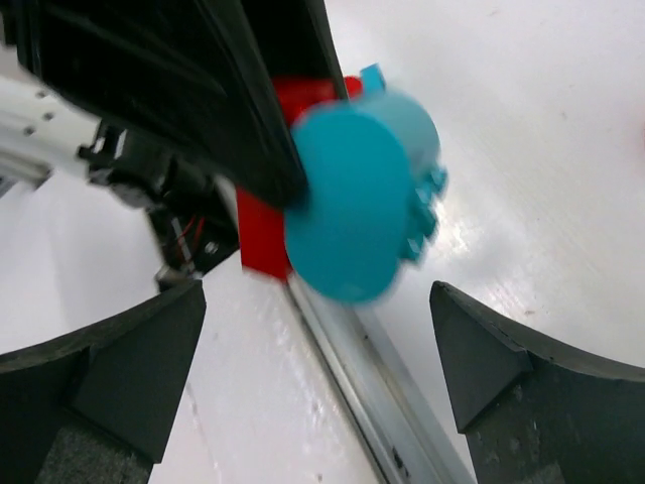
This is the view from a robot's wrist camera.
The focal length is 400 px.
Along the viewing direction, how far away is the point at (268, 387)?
37.5 cm
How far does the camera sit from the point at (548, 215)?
32.7 cm
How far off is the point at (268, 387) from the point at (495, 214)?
26.2 cm
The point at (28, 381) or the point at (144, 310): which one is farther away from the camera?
the point at (144, 310)
